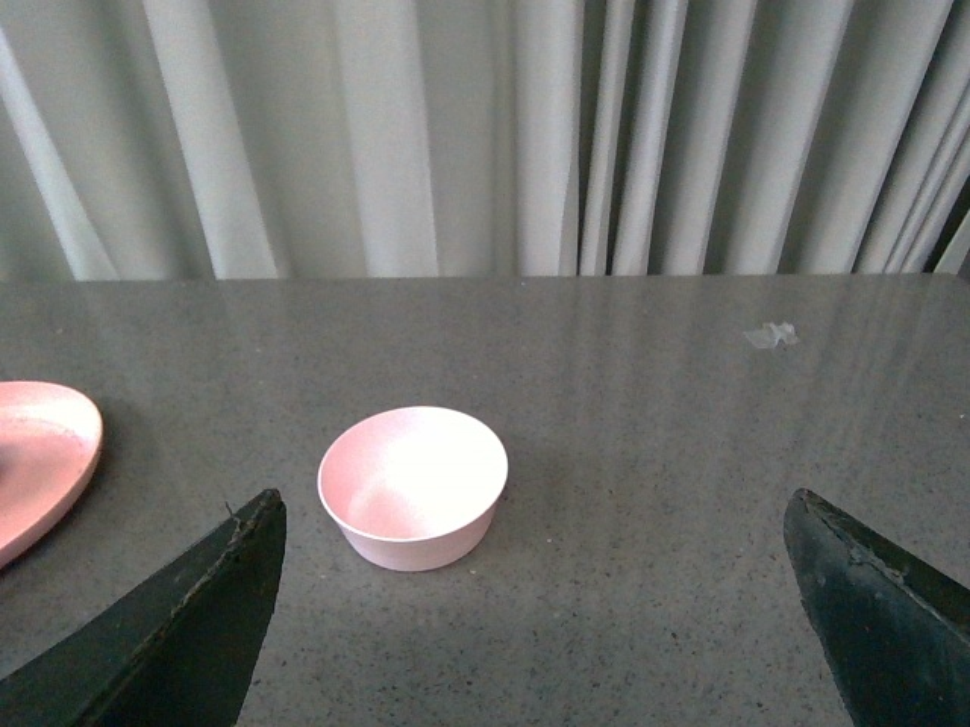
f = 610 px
Question: Before I pick it up, is the bowl at (413, 486) wider than 0.052 meters?
Answer: Yes.

Question: Where along the depth axis is the bowl at (413, 486), counting from the camera? Give it in m.
Answer: 0.42 meters.

